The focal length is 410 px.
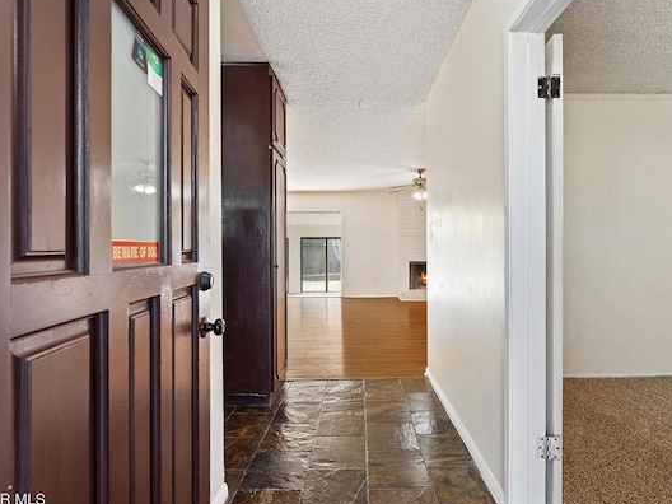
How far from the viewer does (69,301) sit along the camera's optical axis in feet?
2.17

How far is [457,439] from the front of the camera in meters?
2.36

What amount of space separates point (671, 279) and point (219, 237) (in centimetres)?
365

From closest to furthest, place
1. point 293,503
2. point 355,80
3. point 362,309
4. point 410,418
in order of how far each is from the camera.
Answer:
point 293,503 < point 410,418 < point 355,80 < point 362,309

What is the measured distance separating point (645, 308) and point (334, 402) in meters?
2.72

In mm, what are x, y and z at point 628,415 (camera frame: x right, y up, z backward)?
(1900, -1063, -2579)

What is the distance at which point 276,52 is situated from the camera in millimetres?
2767

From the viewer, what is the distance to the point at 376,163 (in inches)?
251

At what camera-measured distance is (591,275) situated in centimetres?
336

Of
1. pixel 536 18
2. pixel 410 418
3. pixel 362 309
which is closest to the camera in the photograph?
pixel 536 18

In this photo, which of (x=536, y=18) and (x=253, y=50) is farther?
(x=253, y=50)

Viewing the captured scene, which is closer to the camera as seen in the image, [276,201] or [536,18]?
[536,18]

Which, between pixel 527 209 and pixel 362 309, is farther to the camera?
pixel 362 309

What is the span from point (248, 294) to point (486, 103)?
2.03m

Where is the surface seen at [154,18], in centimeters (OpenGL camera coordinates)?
(-41, 54, -98)

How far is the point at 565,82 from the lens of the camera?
10.5ft

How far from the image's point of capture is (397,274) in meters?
9.46

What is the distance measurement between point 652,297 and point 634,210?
29.3 inches

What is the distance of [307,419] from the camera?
2.72m

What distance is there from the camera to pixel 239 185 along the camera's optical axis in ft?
10.2

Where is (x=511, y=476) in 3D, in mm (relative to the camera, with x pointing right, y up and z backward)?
(703, -901, -1618)

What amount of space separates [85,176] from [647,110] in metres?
4.17

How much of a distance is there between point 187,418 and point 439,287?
7.53 ft
